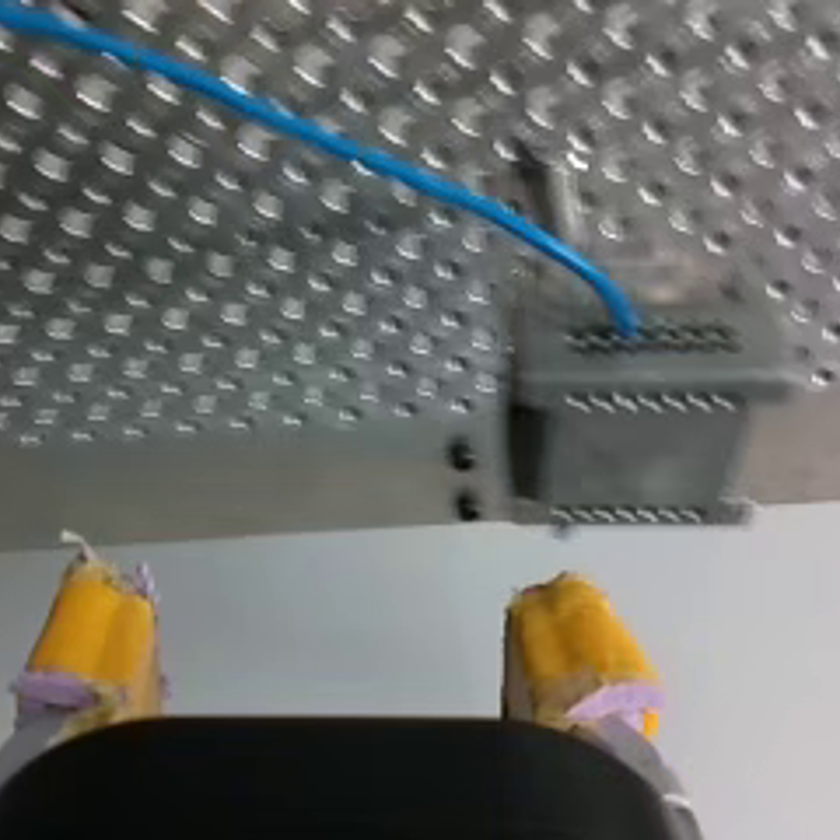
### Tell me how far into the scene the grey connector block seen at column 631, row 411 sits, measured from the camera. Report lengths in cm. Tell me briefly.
18.0 cm, roughly.

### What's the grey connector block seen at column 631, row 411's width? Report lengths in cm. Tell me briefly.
Best guess: 3.9 cm.

